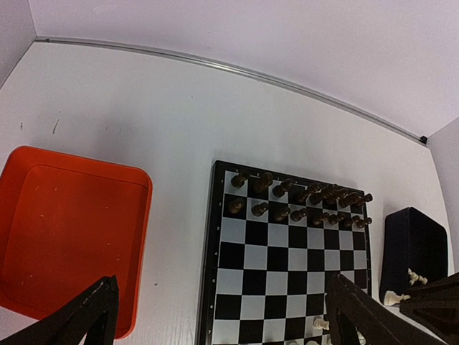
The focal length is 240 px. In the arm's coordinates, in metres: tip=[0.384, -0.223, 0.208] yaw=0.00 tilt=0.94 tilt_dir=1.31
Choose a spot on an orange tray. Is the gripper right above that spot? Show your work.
Orange tray: pixel (74, 212)
Going straight down, the gripper lands at: (167, 283)
Gap right in the image: about -0.125 m
Gap up in the image: about 0.073 m
Image right, in the arm's axes = (cos(yaw), sin(yaw)) = (cos(0.00), sin(0.00)) = (1.000, 0.000)
Image up, in the arm's axes = (-sin(yaw), cos(yaw)) = (0.000, 1.000)
Move = gap right * image right + gap up * image up = -0.125 * (1.000, 0.000) + 0.073 * (0.000, 1.000) = (-0.125, 0.073) m
New position = tip + move = (0.384, -0.223) + (-0.125, 0.073) = (0.259, -0.150) m
Distance to move = sqrt((-0.125)^2 + 0.073^2) = 0.145 m
Lined up (within 0.02 m)? 0.145 >= 0.02, so no
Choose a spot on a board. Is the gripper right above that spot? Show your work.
Board: pixel (268, 269)
Going straight down, the gripper lands at: (167, 283)
Gap right in the image: about 0.124 m
Gap up in the image: about 0.017 m
Image right, in the arm's axes = (cos(yaw), sin(yaw)) = (cos(0.00), sin(0.00)) = (1.000, 0.000)
Image up, in the arm's axes = (-sin(yaw), cos(yaw)) = (0.000, 1.000)
Move = gap right * image right + gap up * image up = 0.124 * (1.000, 0.000) + 0.017 * (0.000, 1.000) = (0.124, 0.017) m
New position = tip + move = (0.384, -0.223) + (0.124, 0.017) = (0.508, -0.206) m
Distance to move = sqrt(0.124^2 + 0.017^2) = 0.125 m
Lined up (within 0.02 m)? 0.125 >= 0.02, so no
